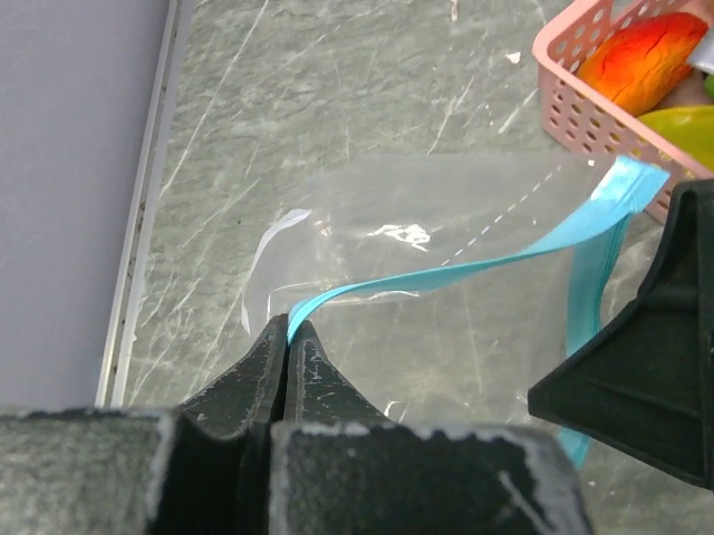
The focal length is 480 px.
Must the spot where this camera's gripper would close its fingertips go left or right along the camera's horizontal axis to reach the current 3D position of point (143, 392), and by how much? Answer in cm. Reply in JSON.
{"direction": "left", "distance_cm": 16.2}

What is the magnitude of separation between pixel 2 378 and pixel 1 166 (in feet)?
0.556

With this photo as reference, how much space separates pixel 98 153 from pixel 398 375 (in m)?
0.364

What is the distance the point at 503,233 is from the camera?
357 millimetres

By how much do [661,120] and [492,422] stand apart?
213mm

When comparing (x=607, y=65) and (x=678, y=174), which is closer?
(x=678, y=174)

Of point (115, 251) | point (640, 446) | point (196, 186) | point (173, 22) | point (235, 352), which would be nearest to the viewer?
point (640, 446)

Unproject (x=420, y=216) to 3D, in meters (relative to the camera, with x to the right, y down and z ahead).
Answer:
(0.047, -0.039, 0.376)

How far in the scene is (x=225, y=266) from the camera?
1.341ft

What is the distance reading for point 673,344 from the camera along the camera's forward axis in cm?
18.1

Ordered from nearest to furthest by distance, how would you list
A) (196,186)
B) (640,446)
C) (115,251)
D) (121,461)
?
(121,461) → (640,446) → (196,186) → (115,251)

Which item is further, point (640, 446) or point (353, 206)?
point (353, 206)

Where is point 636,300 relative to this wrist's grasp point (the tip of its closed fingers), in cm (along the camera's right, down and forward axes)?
(12.1, -0.6, 3.6)

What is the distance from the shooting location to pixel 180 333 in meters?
0.400

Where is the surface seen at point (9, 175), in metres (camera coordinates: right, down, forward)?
(-0.284, -0.075, 0.367)

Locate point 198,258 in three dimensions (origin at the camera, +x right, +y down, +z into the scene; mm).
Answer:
(-142, -8, 418)

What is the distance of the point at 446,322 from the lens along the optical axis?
1.147 feet

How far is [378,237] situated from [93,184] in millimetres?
293

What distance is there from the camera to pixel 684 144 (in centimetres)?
29.9

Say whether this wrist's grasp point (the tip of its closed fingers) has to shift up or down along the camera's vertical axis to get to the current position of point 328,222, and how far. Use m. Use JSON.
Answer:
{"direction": "up", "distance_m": 0.054}

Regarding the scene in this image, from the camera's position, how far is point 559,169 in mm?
361

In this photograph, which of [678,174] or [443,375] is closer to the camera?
[678,174]

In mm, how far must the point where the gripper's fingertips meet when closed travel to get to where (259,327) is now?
245

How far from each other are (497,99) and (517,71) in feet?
0.094

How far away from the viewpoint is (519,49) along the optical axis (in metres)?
0.401

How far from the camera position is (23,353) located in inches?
14.64

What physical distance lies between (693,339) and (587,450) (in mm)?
160
